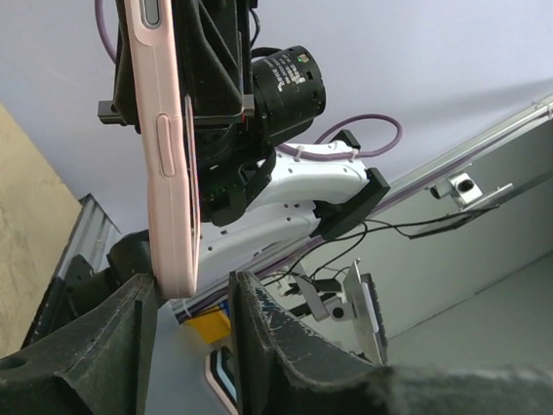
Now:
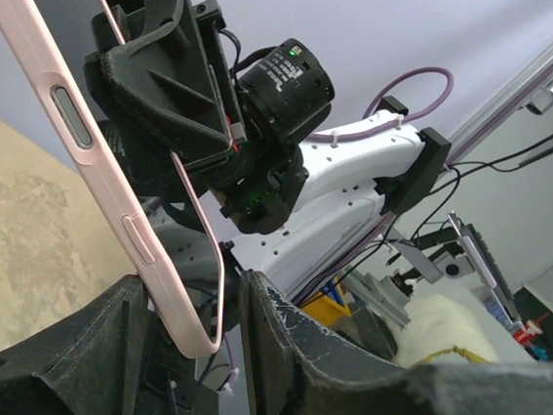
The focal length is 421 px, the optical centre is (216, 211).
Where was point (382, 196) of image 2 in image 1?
[318, 220]
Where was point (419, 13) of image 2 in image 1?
[375, 81]
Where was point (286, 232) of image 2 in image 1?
[224, 232]
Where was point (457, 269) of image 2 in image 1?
[342, 313]
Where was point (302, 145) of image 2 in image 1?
[276, 149]
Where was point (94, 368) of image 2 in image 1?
on the gripper
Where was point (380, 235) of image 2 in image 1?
[287, 266]
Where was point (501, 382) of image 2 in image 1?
on the gripper
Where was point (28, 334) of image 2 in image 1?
out of view
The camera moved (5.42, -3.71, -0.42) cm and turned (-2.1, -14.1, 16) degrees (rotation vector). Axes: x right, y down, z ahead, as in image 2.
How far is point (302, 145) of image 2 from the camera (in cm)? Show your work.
Same point in image 1: (276, 149)
Lens distortion: small
Without the rotation = (276, 149) rotated by (2.1, 14.1, -16) degrees = (363, 99)
Disparity in x = 363 − 302 = 61 px
Pixels from centre = 363 − 216 = 147 px
Depth = (focal length × move right − pixels from centre × move ahead) ÷ disparity = (421 × 5.42 − 147 × (-0.42)) ÷ 61 = (2281.82 − (-61.74)) ÷ 61 = 2343.56 ÷ 61 = 38.4 cm
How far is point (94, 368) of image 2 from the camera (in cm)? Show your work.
Same point in image 1: it moves with the camera, so can't triangulate
Depth by eye ≈ 8.3 cm
